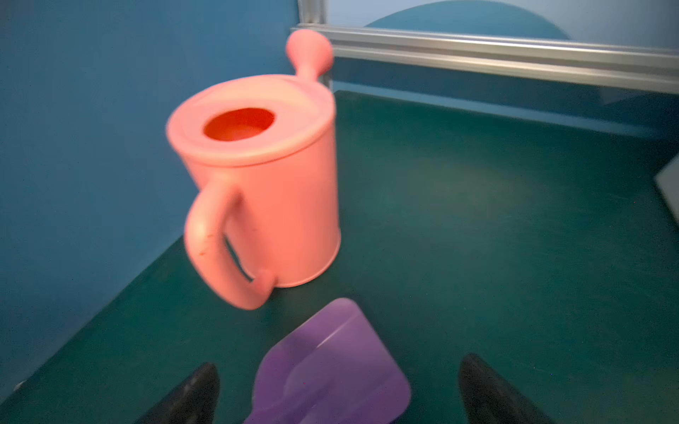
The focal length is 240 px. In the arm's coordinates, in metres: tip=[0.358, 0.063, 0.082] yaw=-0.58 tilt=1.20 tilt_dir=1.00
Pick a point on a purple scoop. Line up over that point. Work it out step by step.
Purple scoop: at (331, 377)
Spot straight below the gripper: (334, 396)
Offset right in the image ~ -0.001 m
Offset up in the image ~ 0.009 m
Image right, in the arm's axes = (cos(yaw), sin(yaw)) = (cos(-0.58), sin(-0.58)) = (0.836, -0.548)
Image up, in the arm's axes = (-sin(yaw), cos(yaw)) = (0.548, 0.836)
Move = offset right * image right + offset up * image up = -0.001 * (0.836, -0.548) + 0.009 * (0.548, 0.836) = (0.004, 0.008) m
Target = tip + move = (0.358, 0.063) + (0.004, 0.008) = (0.362, 0.071) m
Length of the move = sqrt(0.004**2 + 0.008**2) = 0.009 m
Lined up before moving (within 0.02 m)? 0.009 < 0.02, so yes
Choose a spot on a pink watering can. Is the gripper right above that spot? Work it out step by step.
Pink watering can: at (234, 115)
Spot straight below the gripper: (334, 396)
Offset right in the image ~ -0.057 m
Offset up in the image ~ 0.118 m
Image right, in the arm's axes = (cos(yaw), sin(yaw)) = (cos(-0.58), sin(-0.58)) = (0.836, -0.548)
Image up, in the arm's axes = (-sin(yaw), cos(yaw)) = (0.548, 0.836)
Move = offset right * image right + offset up * image up = -0.057 * (0.836, -0.548) + 0.118 * (0.548, 0.836) = (0.017, 0.130) m
Target = tip + move = (0.358, 0.063) + (0.017, 0.130) = (0.375, 0.193) m
Length of the move = sqrt(0.017**2 + 0.130**2) = 0.131 m
Lined up (within 0.02 m)? 0.131 >= 0.02, so no
